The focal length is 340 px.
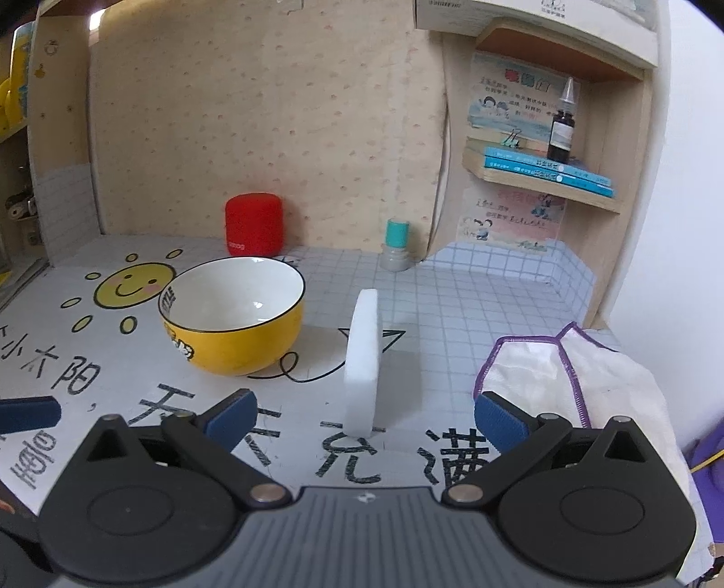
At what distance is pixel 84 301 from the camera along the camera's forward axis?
304mm

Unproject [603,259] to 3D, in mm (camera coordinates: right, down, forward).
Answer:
(255, -58, 290)

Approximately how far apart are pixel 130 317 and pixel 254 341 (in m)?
0.20

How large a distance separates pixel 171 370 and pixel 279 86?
0.35 meters

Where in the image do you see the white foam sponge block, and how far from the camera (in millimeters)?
(362, 358), 190 millimeters

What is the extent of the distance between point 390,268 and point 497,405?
12.34 inches

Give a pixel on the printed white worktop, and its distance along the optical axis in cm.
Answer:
(453, 290), 38.5 cm

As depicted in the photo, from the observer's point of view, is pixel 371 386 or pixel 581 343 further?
pixel 581 343

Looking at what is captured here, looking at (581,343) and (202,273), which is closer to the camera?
(202,273)

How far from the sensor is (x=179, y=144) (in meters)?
0.39

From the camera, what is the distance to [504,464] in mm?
63

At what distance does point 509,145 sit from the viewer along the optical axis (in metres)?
0.31

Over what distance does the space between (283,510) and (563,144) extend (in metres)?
0.35

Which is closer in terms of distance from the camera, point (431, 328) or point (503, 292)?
point (431, 328)

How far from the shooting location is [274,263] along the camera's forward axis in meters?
0.27

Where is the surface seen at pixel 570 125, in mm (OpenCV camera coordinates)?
(196, -181, 238)

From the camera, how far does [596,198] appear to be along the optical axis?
0.832ft

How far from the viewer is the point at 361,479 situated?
7.15 inches

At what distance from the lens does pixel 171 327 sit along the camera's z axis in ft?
0.63
